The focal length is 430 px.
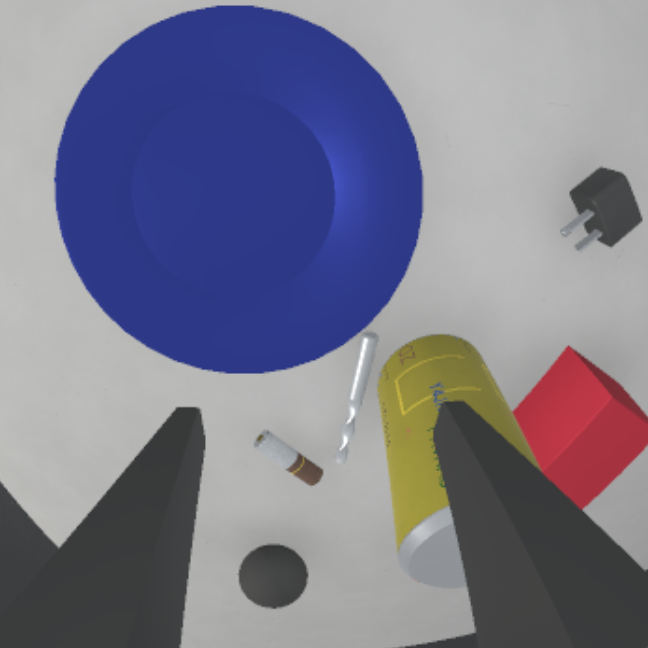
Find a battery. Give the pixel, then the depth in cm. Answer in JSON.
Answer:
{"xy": [288, 458], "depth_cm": 26.5}

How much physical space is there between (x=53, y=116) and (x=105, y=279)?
0.099 meters

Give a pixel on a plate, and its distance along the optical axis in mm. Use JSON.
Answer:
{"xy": [238, 189], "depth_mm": 197}

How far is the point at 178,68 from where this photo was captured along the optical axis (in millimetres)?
163

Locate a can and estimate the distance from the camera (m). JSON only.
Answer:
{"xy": [413, 454], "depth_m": 0.167}

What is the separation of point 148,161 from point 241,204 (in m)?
0.054

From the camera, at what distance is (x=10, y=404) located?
0.275m

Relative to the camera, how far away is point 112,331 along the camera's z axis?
0.787ft

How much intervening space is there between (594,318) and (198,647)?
0.635 metres

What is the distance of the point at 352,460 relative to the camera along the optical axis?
28.2cm

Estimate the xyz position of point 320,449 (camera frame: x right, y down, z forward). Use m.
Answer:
(-0.001, 0.084, 0.277)

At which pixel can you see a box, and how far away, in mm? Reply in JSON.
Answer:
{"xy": [581, 426], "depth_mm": 201}

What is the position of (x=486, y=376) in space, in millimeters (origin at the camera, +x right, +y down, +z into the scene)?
(81, 27, 202)

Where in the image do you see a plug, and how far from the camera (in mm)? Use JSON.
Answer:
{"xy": [604, 208], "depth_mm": 176}

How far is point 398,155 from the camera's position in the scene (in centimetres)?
17.8

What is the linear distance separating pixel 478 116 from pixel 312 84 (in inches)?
3.29

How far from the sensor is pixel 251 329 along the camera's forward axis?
0.224 meters

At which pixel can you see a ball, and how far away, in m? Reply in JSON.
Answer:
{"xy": [273, 576], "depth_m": 0.287}

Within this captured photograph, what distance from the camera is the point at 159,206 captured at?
0.659 feet

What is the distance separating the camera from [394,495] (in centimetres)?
16.8
